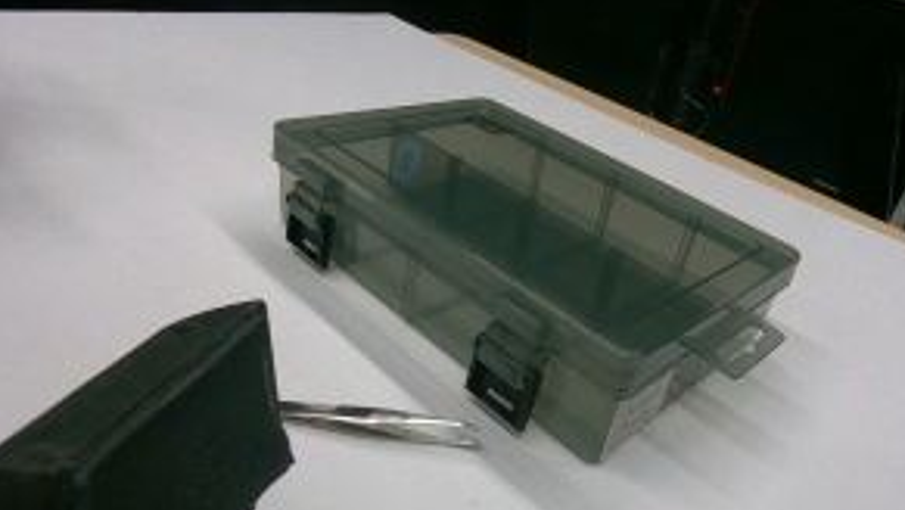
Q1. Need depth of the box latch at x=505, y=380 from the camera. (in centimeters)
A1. around 22.1 cm

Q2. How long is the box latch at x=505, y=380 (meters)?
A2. around 0.038 m

